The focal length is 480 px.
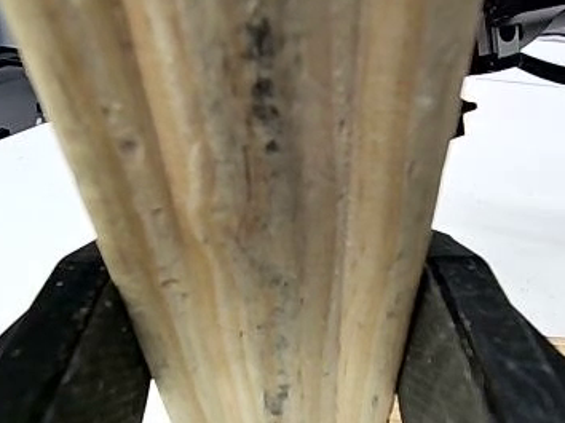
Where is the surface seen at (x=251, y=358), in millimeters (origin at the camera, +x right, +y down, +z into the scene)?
(-5, 21, 71)

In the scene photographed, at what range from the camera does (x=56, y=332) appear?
0.061 meters

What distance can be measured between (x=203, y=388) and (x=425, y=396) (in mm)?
34

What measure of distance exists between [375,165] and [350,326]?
0.025 metres

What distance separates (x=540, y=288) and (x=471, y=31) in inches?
11.46

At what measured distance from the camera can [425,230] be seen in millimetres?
61

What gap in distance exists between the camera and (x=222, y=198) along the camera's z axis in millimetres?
57

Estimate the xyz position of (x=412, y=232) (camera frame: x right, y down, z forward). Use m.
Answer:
(0.016, 0.003, 0.060)

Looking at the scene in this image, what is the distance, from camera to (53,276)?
0.068 m

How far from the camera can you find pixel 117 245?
61 millimetres

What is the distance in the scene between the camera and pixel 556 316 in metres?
0.280

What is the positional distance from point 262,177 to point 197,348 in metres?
0.031

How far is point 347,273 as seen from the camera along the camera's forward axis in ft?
0.206

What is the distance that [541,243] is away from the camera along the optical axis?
0.337 meters

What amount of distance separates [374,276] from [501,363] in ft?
0.058

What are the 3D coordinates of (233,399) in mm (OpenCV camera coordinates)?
(-8, 30, 78)

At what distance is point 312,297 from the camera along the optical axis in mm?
65

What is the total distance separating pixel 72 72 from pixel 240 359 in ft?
0.148
